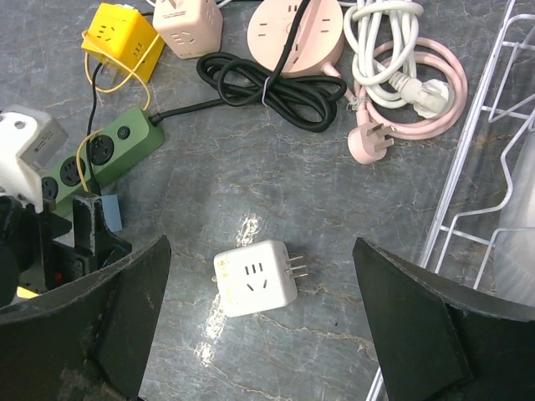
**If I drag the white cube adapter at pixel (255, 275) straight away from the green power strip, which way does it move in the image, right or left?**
Right.

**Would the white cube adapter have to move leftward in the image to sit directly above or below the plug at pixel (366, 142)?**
No.

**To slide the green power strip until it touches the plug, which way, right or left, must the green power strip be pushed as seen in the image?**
Right.

